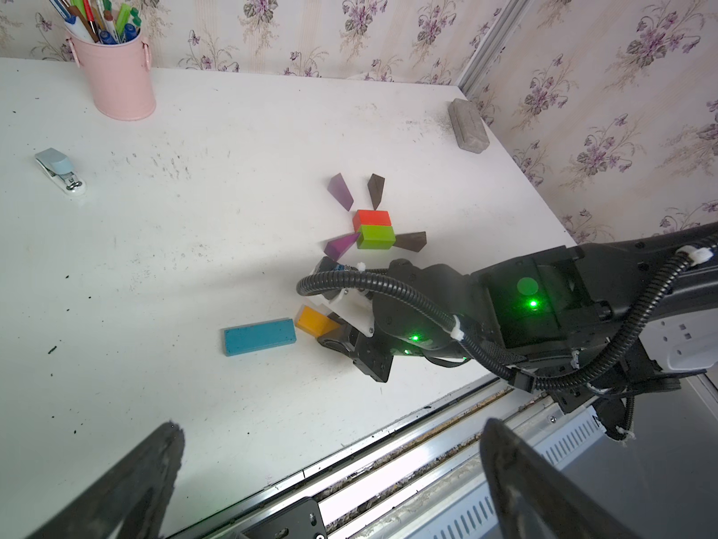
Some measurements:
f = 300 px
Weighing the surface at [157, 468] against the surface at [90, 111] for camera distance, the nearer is the surface at [157, 468].
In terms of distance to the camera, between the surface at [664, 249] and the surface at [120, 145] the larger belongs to the surface at [120, 145].
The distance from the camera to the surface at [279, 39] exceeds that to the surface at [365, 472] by 266 millimeters.
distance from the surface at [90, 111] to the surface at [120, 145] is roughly 81 millimeters
